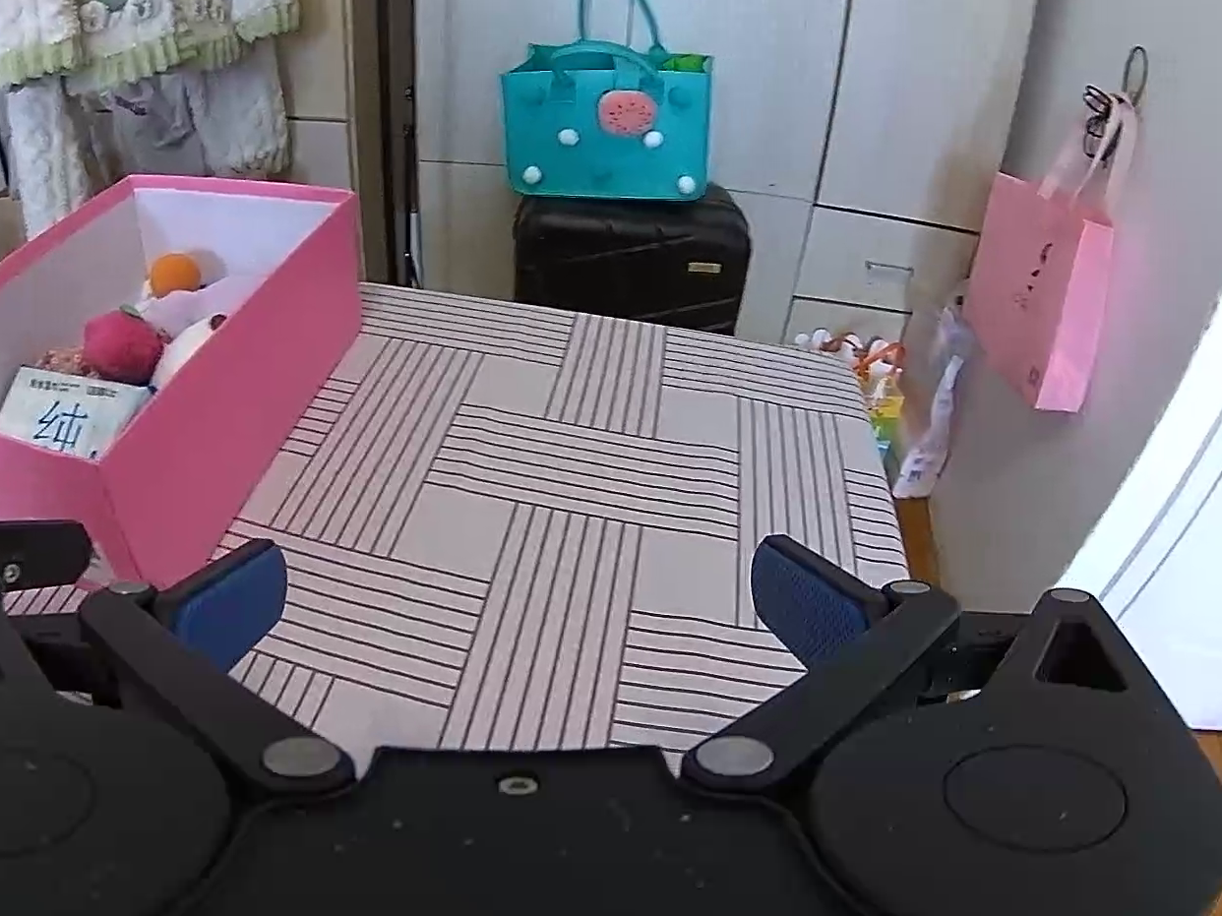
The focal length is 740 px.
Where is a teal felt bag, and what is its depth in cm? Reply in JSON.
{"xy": [609, 122], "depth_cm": 96.2}
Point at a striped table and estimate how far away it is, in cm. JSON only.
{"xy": [575, 466], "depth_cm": 43.1}
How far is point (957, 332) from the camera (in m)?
1.114
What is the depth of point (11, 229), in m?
1.238
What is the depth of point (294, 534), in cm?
37.6
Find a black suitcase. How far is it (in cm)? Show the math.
Pixel: (634, 260)
Opposite edges: (512, 228), (749, 263)
Span in pixels = sqrt((749 - 512)^2 + (263 - 228)^2) = 240 px
True span: about 35.2 cm
Distance from the camera = focal length * true span / span in pixels = 740 * 35.2 / 240 = 108.5 cm
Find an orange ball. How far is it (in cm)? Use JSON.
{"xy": [173, 274], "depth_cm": 49.7}
